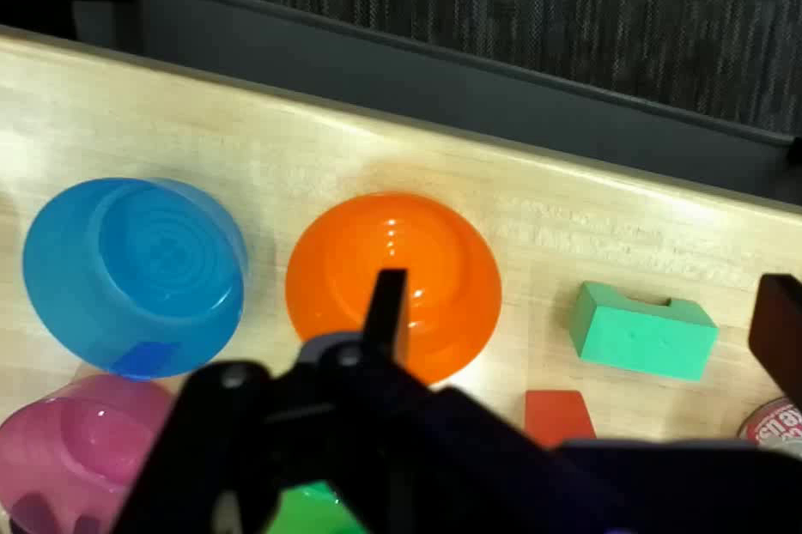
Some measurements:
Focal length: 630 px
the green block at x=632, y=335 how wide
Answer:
4.1 centimetres.
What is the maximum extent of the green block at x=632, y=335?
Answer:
8.2 centimetres.
